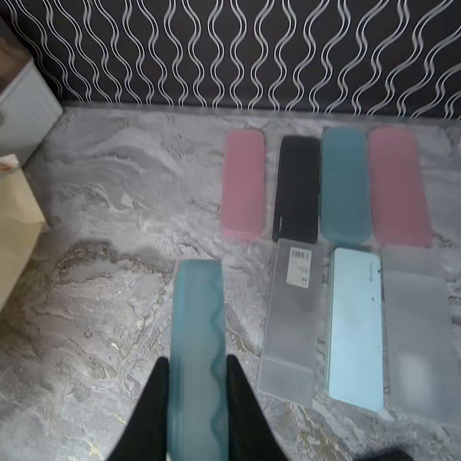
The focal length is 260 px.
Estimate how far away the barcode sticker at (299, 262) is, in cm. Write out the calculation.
Physical span ≈ 5.7 cm
Endpoints: (296, 286), (302, 248)
Span in the image = √((302 − 296)² + (286 − 248)²) = 38 px
Distance = focal length × physical span / span in the image = 260 × 5.7 / 38 = 39.0 cm
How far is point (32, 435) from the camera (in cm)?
38.1
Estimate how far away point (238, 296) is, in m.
0.42
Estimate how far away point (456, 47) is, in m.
0.45
